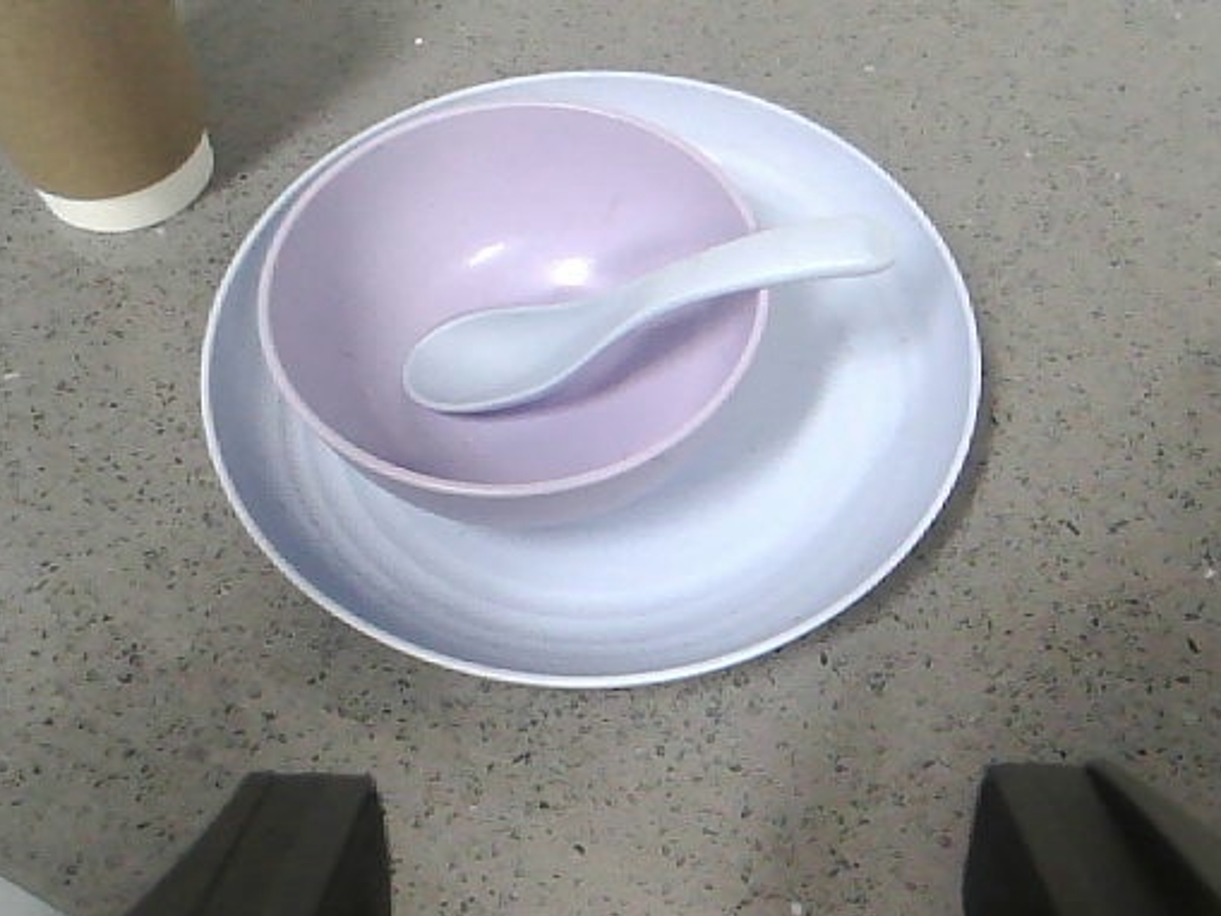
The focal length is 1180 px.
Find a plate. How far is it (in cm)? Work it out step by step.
Position in the image: (814, 480)
Edges: (202, 380), (979, 380)
Apparent size = 979 - 202 = 777 px
Actual size: about 22.2 cm
Depth = focal length * actual size / apparent size = 1180 * 22.2 / 777 = 33.7 cm
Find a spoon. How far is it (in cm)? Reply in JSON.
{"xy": [500, 358], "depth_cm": 36.4}
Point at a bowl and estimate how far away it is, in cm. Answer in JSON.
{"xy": [468, 209], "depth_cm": 36.5}
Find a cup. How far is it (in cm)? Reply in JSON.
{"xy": [85, 85], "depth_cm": 35.5}
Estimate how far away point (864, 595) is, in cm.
33.8
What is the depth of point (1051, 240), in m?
0.41
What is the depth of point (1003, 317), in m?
0.39
